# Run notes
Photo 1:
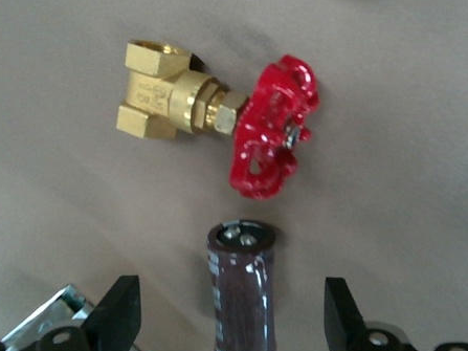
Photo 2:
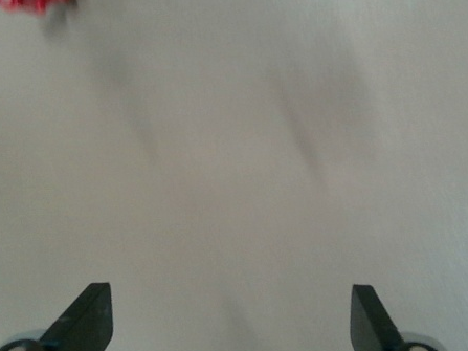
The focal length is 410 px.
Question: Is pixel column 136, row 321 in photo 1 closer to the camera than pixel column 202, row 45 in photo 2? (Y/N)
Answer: Y.

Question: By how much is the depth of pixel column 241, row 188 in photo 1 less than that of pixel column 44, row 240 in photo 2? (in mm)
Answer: 158 mm.

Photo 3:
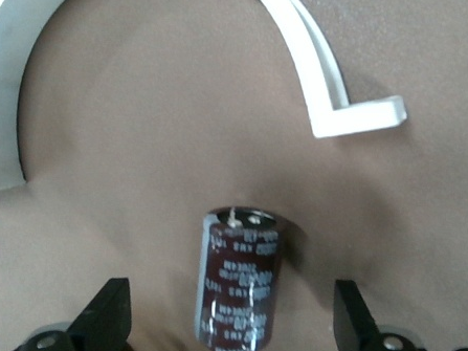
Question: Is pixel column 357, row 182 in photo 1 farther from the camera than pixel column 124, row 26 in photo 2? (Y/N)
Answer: N.

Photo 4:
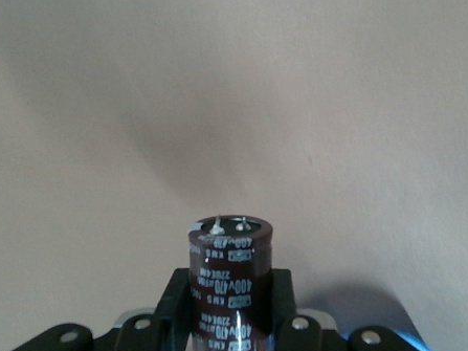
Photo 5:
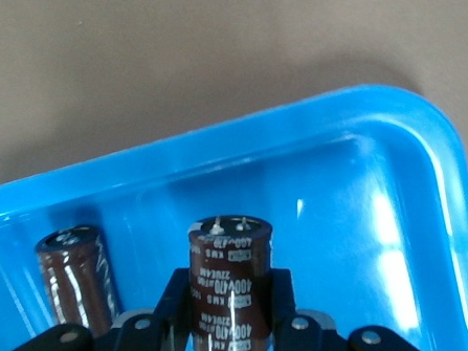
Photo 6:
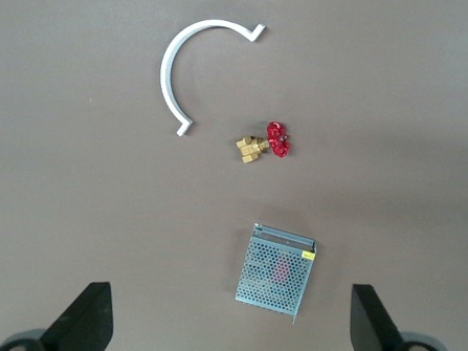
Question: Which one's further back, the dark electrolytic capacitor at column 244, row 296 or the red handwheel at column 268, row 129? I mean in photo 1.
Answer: The dark electrolytic capacitor.

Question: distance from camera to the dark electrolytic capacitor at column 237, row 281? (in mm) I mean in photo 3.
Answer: Roughly 138 mm.

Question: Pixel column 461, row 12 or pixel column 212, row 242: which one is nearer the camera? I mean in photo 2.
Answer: Pixel column 461, row 12.

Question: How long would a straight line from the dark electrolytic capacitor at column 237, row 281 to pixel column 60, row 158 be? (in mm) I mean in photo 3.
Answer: Roughly 107 mm.

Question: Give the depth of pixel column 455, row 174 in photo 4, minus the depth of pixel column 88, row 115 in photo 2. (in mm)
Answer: -47 mm.

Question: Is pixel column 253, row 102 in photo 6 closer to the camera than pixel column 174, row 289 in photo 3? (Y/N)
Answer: N.

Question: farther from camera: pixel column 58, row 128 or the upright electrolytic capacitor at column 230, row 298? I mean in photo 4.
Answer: Pixel column 58, row 128.

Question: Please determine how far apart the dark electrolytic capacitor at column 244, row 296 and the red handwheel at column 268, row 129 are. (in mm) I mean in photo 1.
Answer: Roughly 77 mm.

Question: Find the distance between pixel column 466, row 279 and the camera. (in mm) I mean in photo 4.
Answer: Roughly 228 mm.

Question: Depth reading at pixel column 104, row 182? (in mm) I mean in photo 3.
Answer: Roughly 186 mm.

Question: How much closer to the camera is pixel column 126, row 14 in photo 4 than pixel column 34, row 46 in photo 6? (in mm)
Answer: 408 mm.

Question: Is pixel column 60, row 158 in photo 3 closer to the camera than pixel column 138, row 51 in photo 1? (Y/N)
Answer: N.

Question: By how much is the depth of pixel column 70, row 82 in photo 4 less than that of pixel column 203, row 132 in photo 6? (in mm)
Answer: 388 mm.

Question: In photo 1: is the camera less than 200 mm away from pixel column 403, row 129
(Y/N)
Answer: Y.

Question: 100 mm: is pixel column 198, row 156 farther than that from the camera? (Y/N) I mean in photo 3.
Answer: Y.

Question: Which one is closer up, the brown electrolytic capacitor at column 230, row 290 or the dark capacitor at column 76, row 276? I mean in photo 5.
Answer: The brown electrolytic capacitor.

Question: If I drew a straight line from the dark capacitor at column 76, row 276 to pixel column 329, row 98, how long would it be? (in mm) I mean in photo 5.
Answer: Roughly 144 mm.

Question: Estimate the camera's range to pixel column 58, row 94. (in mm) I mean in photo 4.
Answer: Roughly 236 mm.

